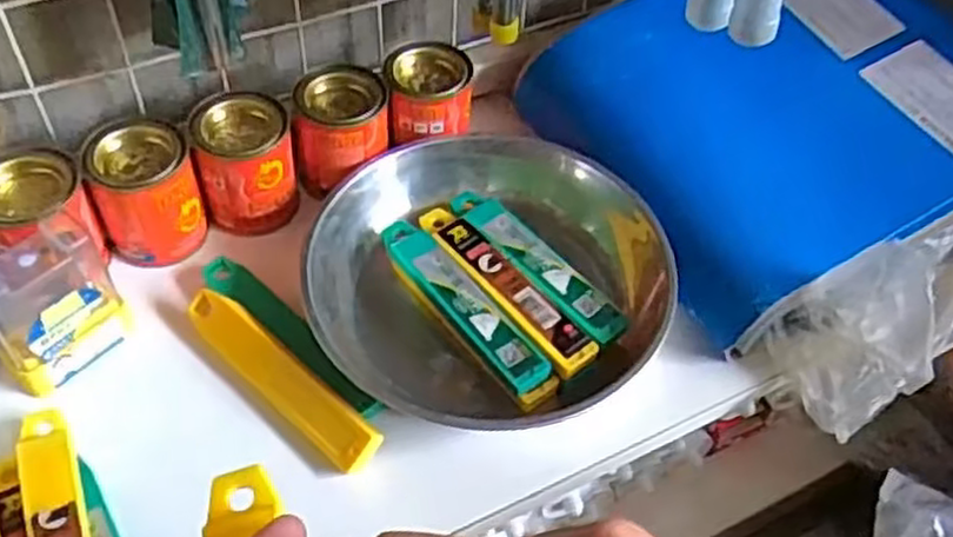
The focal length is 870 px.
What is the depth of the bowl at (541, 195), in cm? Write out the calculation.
Edge pixels: (302, 281), (676, 281)
Real size: about 21.0 cm
Apparent size = 676 - 302 = 374 px
Depth = focal length * real size / apparent size = 870 * 21.0 / 374 = 48.9 cm
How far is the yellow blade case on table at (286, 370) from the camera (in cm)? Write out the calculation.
Edge pixels: (195, 296), (368, 461)
Real size: about 12.4 cm
Apparent size = sqrt((368 - 195)^2 + (461 - 296)^2) = 239 px
Depth = focal length * real size / apparent size = 870 * 12.4 / 239 = 45.1 cm
